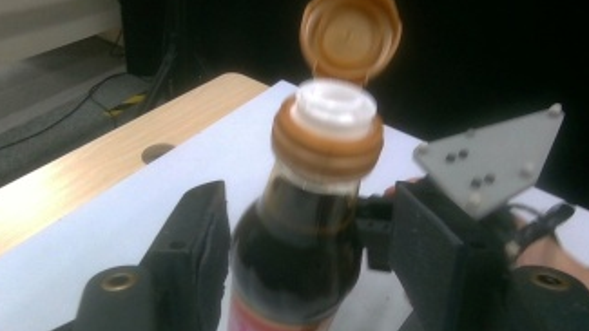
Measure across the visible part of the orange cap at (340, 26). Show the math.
True size ≈ 3.9 cm
Opposite edges: (302, 17), (399, 40)
Size in the image = √((399 − 302)² + (40 − 17)²) = 100 px
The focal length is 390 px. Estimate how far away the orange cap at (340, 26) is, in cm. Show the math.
Distance = focal length × true size ÷ size in the image = 390 × 3.9 ÷ 100 = 15.2 cm
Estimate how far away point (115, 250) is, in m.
0.360
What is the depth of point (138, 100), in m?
1.696
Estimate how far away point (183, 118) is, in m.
0.560
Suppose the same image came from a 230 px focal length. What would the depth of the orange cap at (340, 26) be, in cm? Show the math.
Distance = focal length × true size ÷ size in the image = 230 × 3.9 ÷ 100 = 9.0 cm
